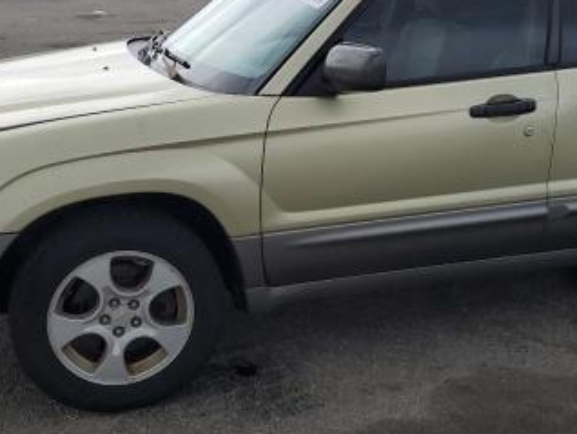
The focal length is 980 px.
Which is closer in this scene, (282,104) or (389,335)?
(282,104)

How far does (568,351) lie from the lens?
3978 millimetres

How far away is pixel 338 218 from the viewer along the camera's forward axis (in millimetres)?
3635

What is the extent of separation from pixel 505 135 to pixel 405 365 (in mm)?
993

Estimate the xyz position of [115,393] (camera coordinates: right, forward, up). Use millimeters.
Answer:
(-613, 3580, -626)

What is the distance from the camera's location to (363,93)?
141 inches

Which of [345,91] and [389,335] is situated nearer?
[345,91]

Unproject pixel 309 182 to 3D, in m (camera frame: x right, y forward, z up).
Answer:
(0.08, 3.56, 0.13)

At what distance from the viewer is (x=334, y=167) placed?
3.57 metres

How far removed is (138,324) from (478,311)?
5.30 ft

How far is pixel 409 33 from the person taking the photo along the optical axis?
12.1 ft

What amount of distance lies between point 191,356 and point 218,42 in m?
1.29

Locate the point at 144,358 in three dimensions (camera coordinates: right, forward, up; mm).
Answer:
(-519, 3633, -512)

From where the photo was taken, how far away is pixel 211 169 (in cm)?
347

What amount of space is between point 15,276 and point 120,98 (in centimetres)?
73

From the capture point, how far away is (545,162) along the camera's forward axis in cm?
379

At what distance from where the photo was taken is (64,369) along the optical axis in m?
3.52

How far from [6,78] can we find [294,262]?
1.48 meters

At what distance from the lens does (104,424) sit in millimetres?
3550

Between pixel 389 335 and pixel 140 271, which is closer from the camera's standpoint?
pixel 140 271

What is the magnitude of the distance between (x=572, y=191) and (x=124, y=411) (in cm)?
192
